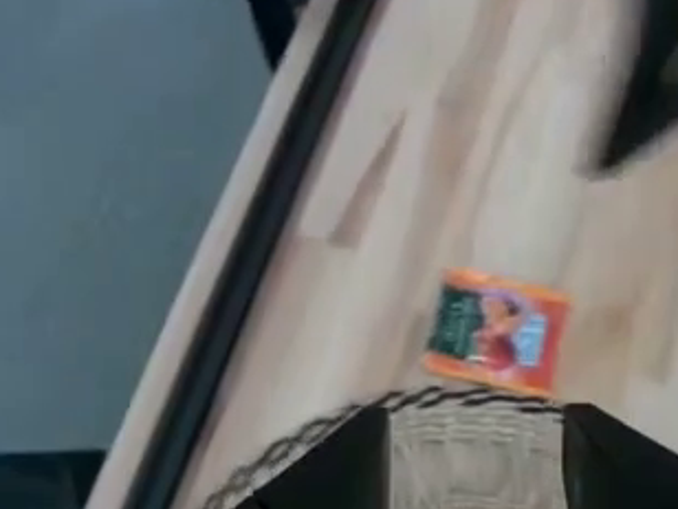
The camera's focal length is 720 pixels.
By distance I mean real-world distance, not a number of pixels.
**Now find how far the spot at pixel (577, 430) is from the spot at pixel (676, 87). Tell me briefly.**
~0.2 metres

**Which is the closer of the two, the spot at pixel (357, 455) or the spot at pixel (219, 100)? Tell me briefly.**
The spot at pixel (357, 455) is nearer the lens.

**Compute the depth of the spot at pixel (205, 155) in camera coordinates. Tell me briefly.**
1.5 metres, roughly.

